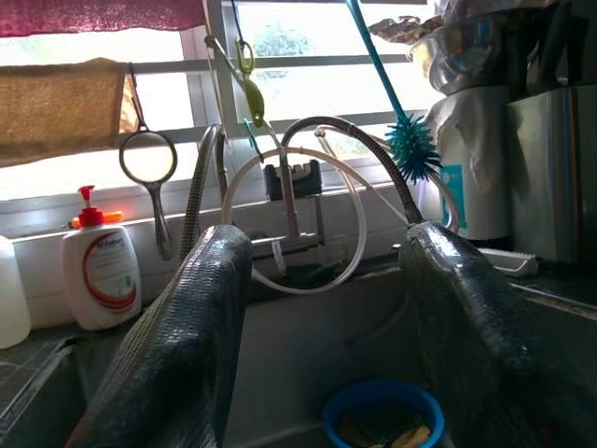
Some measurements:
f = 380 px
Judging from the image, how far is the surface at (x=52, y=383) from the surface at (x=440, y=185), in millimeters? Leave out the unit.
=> 512
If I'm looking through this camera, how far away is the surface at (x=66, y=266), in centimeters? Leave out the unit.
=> 45.9
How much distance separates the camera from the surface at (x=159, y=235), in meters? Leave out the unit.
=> 0.547
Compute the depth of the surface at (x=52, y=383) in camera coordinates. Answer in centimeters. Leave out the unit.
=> 39.0
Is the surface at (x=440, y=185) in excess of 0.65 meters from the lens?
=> Nope.
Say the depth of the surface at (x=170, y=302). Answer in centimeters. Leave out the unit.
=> 6.3
